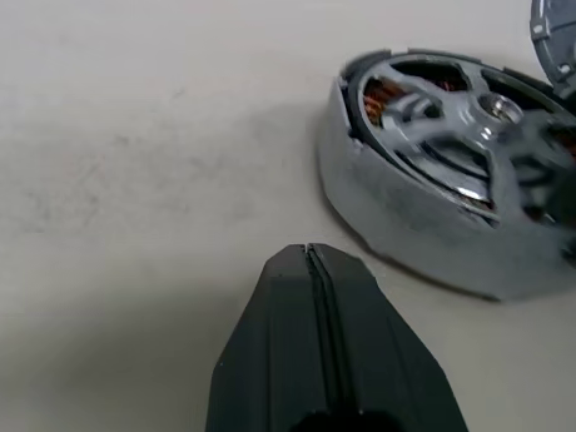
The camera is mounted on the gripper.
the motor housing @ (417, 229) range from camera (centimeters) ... 13
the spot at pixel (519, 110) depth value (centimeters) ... 14
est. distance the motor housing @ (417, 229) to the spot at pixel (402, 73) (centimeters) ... 6
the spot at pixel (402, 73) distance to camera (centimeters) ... 15
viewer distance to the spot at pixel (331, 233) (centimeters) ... 14
